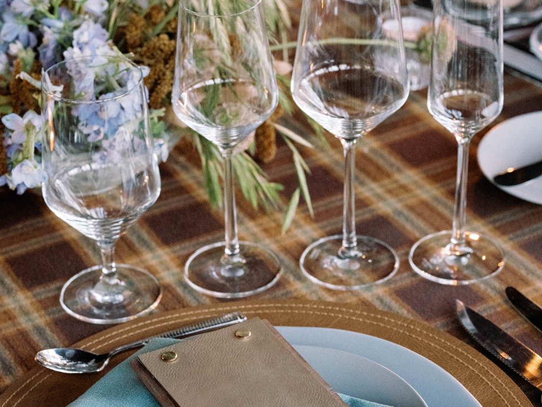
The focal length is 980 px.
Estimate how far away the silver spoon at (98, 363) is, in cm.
92.5
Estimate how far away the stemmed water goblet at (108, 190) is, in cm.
96.4
